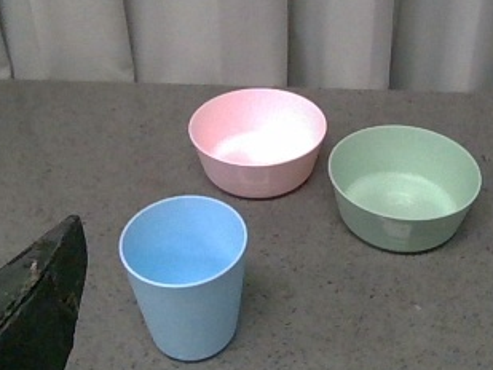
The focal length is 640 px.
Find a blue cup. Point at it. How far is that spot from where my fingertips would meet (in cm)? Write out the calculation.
Where the fingertips would meet: at (331, 233), depth ≈ 10.0 cm
Blue cup: at (182, 243), depth ≈ 42.6 cm
Forward = object depth - fingertip depth = 42.6 - 10.0 = 32.6 cm
Right of the fingertips ≈ -7.4 cm
Down from the fingertips ≈ 8.0 cm
Total distance = √(forward² + right² + down²) = √(32.6² + (-7.4)² + 8.0²) = 34.4 cm
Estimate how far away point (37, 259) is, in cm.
8.5
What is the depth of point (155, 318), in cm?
37.8
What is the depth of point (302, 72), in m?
0.731
